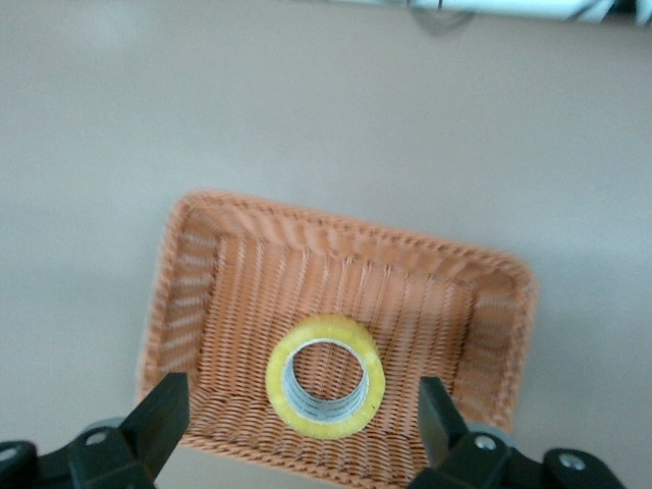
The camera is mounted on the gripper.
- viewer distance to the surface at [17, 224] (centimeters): 44
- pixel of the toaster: not in view
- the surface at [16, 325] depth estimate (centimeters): 45
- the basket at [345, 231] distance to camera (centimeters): 37
